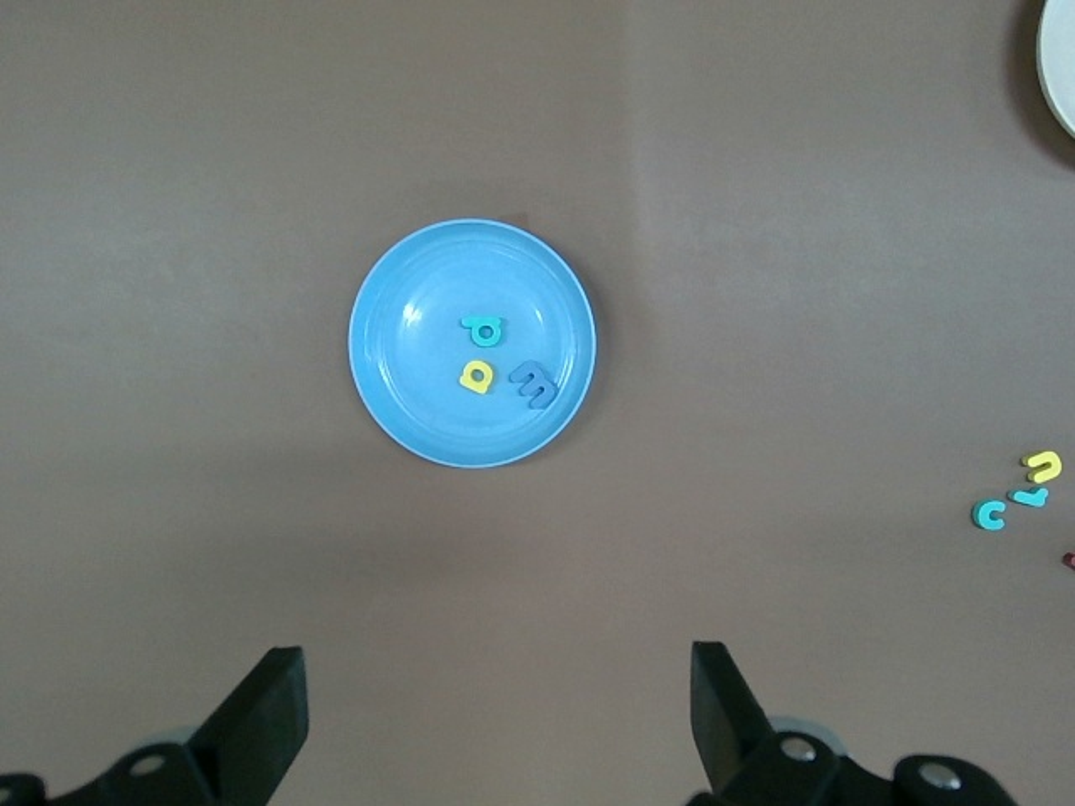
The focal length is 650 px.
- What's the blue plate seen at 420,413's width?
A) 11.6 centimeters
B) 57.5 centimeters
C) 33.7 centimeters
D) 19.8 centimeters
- D)
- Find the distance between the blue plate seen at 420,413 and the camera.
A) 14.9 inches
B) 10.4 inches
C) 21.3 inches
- C)
